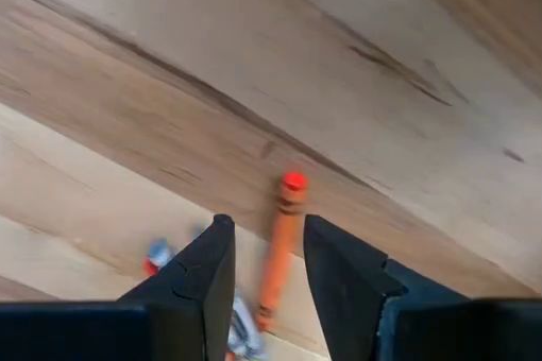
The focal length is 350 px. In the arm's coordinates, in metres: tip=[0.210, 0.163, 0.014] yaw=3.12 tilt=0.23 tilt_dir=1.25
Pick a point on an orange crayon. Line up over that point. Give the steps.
Orange crayon: pixel (294, 184)
Going straight down, the gripper lands at: (274, 186)
Error right in the image ≈ 0.007 m
Error up in the image ≈ 0.002 m
Image right, in the arm's axes = (cos(yaw), sin(yaw)) = (cos(3.12), sin(3.12)) = (-1.000, 0.022)
Image up, in the arm's axes = (-sin(yaw), cos(yaw)) = (-0.022, -1.000)
Move = error right × image right + error up × image up = 0.007 × (-1.000, 0.022) + 0.002 × (-0.022, -1.000) = (-0.007, -0.002) m
New position = tip + move = (0.210, 0.163) + (-0.007, -0.002) = (0.203, 0.161) m
Length of the move = √((-0.007)² + (-0.002)²) = 0.007 m
Lined up before the move (within 0.02 m)? 0.007 < 0.02, so yes
